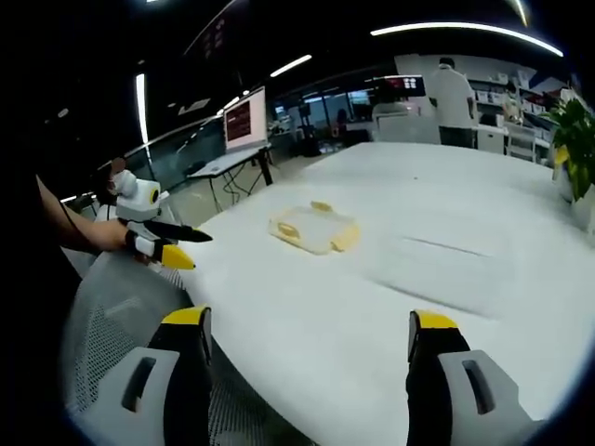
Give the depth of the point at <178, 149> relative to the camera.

Its depth is about 431.2 cm.

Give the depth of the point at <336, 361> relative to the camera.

Its depth is about 16.3 cm.

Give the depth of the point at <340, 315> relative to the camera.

Its depth is about 21.2 cm.

